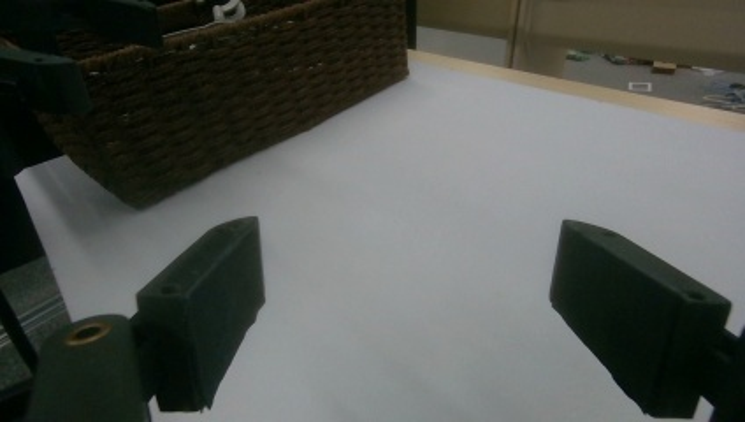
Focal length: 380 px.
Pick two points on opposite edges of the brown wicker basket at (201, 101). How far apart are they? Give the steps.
Physical size: about 40.1 cm
Opposite edges: (48, 130), (406, 64)
Apparent size = sqrt((406 - 48)^2 + (130 - 64)^2) = 364 px
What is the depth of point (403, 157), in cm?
36.5
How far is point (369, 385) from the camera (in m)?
0.195
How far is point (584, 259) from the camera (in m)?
0.086
